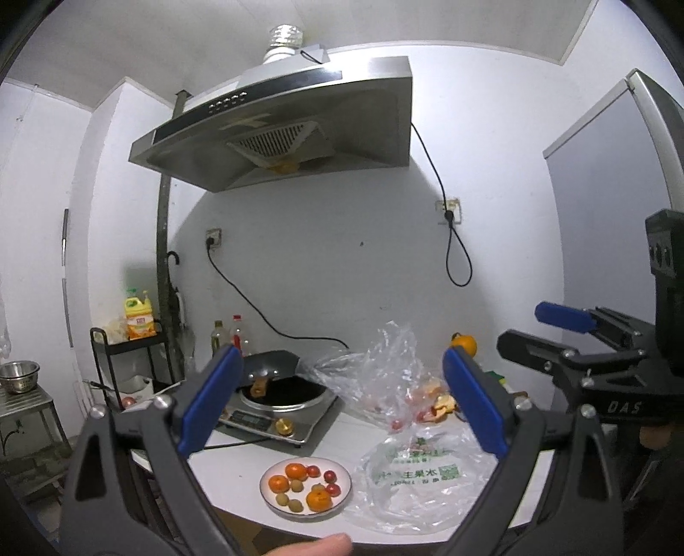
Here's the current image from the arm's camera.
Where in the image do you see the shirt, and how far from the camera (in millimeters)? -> The camera can't see the shirt from here.
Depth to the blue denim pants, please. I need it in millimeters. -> I'd need a view that shows the blue denim pants, and this one doesn't.
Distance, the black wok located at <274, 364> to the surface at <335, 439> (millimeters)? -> 304 millimeters
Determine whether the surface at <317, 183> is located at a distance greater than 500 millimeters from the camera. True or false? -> True
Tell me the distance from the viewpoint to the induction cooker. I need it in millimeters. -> 531 millimeters
